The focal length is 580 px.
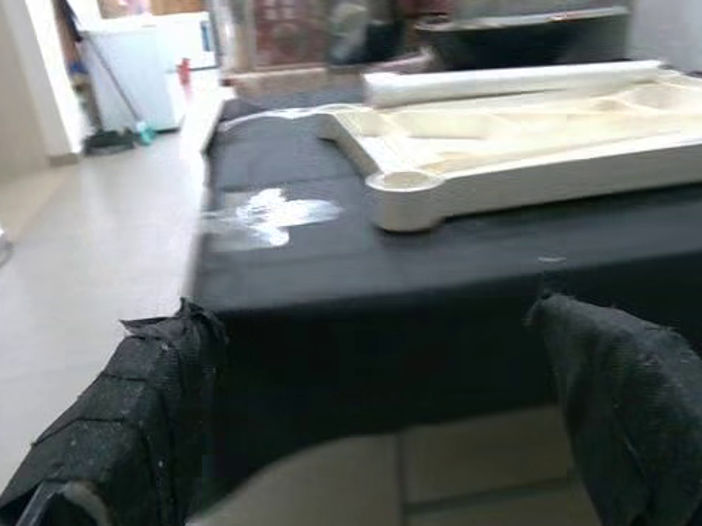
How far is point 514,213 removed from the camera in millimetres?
493

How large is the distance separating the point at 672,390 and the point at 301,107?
0.953 meters

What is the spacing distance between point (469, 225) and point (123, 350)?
417mm

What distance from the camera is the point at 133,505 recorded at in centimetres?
6.7

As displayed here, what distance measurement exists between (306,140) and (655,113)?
0.419 meters

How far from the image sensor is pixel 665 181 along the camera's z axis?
512mm

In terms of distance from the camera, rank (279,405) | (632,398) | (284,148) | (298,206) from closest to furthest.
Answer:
1. (632,398)
2. (279,405)
3. (298,206)
4. (284,148)

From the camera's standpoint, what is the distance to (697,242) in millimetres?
413

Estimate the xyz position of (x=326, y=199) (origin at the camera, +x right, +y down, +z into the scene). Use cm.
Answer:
(-2.3, -6.0, 55.8)

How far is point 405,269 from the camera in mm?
410

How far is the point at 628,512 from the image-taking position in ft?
0.242

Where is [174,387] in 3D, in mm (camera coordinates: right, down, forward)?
(-24, 17, 80)

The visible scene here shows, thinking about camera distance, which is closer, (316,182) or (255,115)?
(316,182)

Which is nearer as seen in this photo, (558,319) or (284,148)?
(558,319)

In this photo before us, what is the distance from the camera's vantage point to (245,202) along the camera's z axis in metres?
0.562

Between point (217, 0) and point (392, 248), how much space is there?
125.5 centimetres

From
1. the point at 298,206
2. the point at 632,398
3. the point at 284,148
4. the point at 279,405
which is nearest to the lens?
the point at 632,398

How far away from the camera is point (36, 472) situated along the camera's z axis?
0.201 feet

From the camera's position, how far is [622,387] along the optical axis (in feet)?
0.253

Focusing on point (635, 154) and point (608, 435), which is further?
point (635, 154)

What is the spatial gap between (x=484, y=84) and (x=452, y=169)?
331mm

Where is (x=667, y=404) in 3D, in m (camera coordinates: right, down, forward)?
(0.037, 0.017, 0.068)

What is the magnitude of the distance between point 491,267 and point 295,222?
18.3 centimetres
